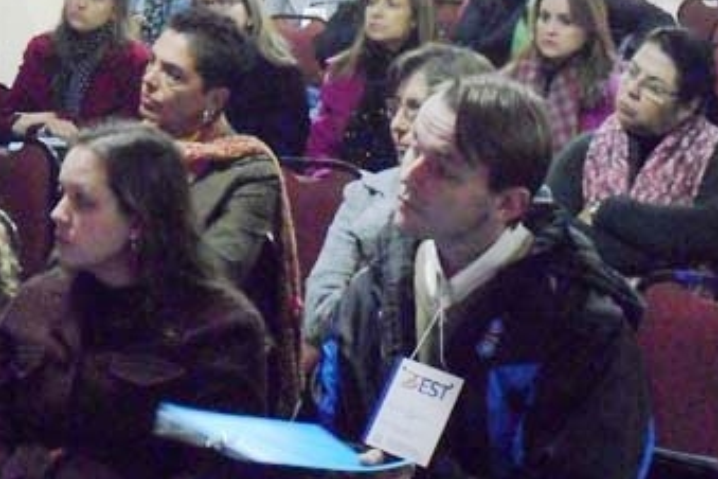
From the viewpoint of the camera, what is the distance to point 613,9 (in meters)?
6.05

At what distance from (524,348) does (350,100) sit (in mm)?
2829

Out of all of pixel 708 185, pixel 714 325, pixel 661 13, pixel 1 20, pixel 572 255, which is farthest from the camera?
pixel 1 20

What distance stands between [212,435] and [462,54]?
1.54m

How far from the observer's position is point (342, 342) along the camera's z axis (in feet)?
7.89

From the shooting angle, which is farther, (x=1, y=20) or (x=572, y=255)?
(x=1, y=20)

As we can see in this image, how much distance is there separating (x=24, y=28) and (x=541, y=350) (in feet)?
19.4

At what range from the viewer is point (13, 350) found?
8.05 ft

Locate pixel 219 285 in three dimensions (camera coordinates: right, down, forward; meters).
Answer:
(-0.20, 0.06, 2.46)

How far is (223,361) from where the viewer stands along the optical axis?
240 centimetres

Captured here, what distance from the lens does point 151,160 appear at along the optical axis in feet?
8.17

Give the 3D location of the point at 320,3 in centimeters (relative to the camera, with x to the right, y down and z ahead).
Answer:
(-18, -109, 801)

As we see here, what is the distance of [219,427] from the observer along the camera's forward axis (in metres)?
2.16

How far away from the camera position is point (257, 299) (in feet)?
10.5

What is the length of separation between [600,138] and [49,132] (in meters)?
1.70

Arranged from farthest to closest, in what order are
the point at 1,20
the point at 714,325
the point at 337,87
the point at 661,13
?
the point at 1,20, the point at 661,13, the point at 337,87, the point at 714,325

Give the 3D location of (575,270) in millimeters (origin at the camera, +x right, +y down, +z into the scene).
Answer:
(272, 39, 2200)

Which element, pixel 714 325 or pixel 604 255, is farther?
pixel 604 255

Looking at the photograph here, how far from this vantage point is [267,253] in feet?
10.6

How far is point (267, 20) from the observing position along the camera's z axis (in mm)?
5079

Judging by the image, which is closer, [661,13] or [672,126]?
[672,126]

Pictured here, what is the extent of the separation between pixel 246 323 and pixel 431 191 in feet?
1.17

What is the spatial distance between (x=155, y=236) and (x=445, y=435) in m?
0.51
